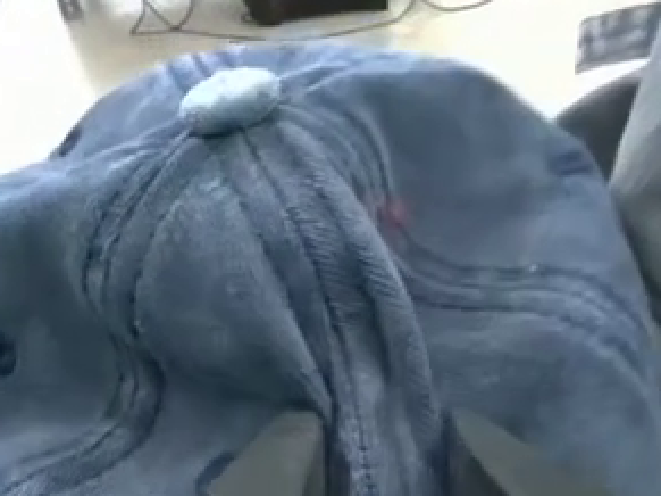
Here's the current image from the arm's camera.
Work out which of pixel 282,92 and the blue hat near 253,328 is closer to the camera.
the blue hat near 253,328
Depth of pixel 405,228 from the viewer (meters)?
0.124 meters
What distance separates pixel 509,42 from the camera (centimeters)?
214.5 centimeters
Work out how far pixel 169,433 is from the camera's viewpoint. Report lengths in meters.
0.113 meters
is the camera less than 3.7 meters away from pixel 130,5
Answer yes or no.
yes
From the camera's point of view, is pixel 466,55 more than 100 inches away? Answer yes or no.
no
